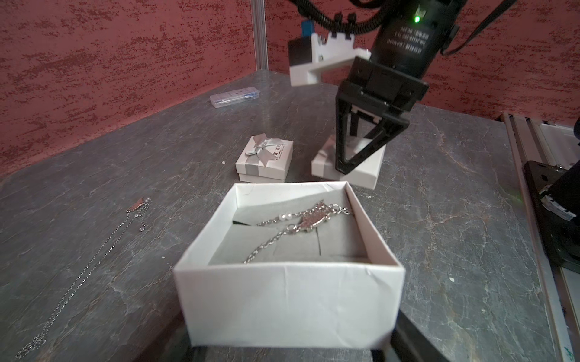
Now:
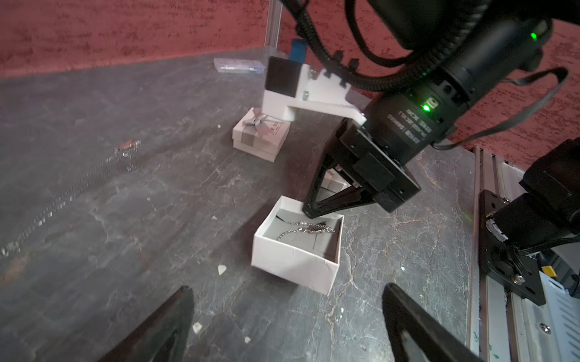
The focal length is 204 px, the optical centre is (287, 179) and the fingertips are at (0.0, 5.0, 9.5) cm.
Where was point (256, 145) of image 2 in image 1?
[262, 174]
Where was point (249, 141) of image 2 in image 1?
[254, 172]
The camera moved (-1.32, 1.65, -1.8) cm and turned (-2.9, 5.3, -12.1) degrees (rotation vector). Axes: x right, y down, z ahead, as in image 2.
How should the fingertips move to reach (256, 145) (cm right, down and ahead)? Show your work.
In image 1: (262, 174)
Lens distortion: small
With the camera's turn undone = (262, 174) rotated by (2.9, -5.3, 12.1) degrees = (245, 156)
Shift in x = 245 - 256 = -11 px
Pixels from centre = 245 - 287 = -42 px
Depth = (focal length · move right - pixels from centre · move ahead) / shift = (204 · (-1.32) - (-42) · (-1.8)) / (-11) = (-269.28 - 75.6) / (-11) = -344.88 / (-11) = 31.4 cm
Right of the camera ≈ -4.8 cm
Down from the camera ≈ -4.9 cm
Offset = (right, down, depth) - fingertips = (-4.8, -4.9, 31.4) - (0.0, 5.0, 9.5) = (-4.8, -9.9, 21.9) cm
Would the fingertips close on that exact spot? no
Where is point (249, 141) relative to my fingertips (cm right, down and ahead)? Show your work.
In image 1: (254, 172)
Lens distortion: small, but non-square pixels can throw off triangulation
Estimated depth ≈ 31.9 cm
Right of the camera ≈ -6.0 cm
Down from the camera ≈ -5.5 cm
Offset = (right, down, depth) - fingertips = (-6.0, -5.5, 31.9) - (0.0, 5.0, 9.5) = (-6.0, -10.5, 22.4) cm
Would the fingertips close on that exact spot? no
